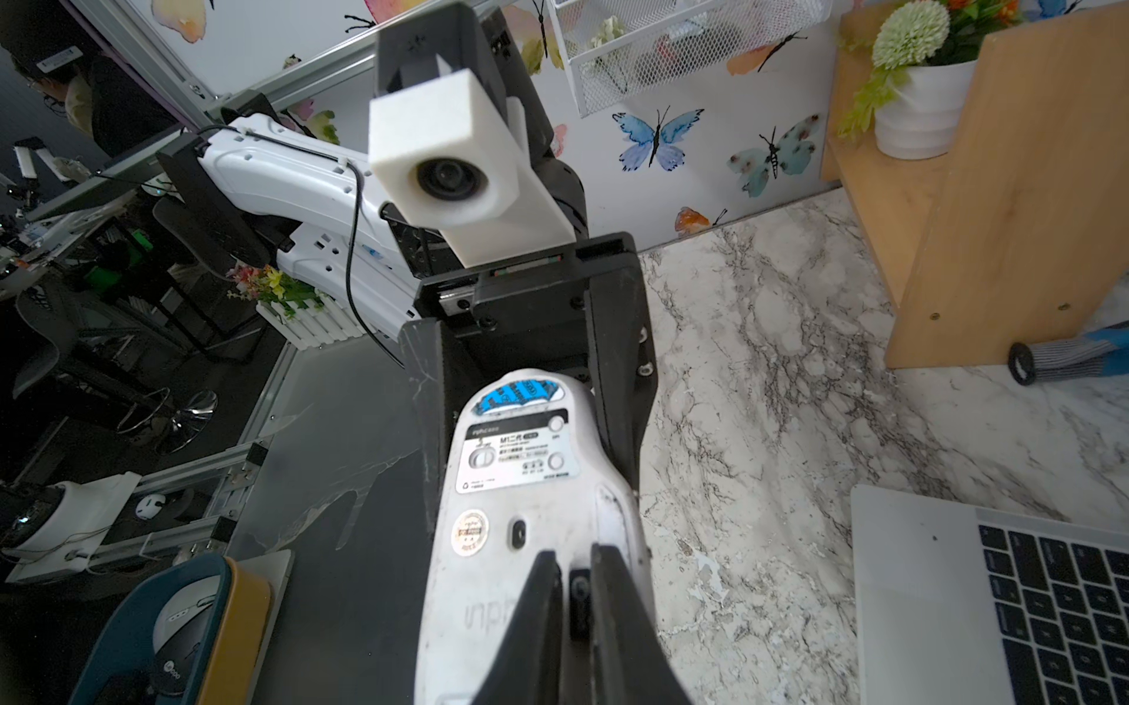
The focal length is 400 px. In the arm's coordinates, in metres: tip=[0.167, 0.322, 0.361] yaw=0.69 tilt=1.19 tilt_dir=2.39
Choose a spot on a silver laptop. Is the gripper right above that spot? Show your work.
Silver laptop: pixel (994, 596)
Spot straight below the gripper: (571, 576)
Error right in the picture ≈ 0.257 m
Error up in the picture ≈ 0.047 m (as if seen from straight overhead; perspective puts the point's pixel below the landing spot)
Picture right, in the arm's axes = (cos(yaw), sin(yaw)) = (cos(0.69), sin(0.69)) = (0.771, 0.637)
Picture up, in the arm's axes = (-sin(yaw), cos(yaw)) = (-0.637, 0.771)
Move = error right · picture right + error up · picture up = 0.257 · (0.771, 0.637) + 0.047 · (-0.637, 0.771) = (0.168, 0.200) m
New position = tip + move = (0.167, 0.322) + (0.168, 0.200) = (0.335, 0.522) m
Length of the move = √(0.168² + 0.200²) = 0.261 m
Lined up (within 0.02 m)? 0.261 ≥ 0.02, so no
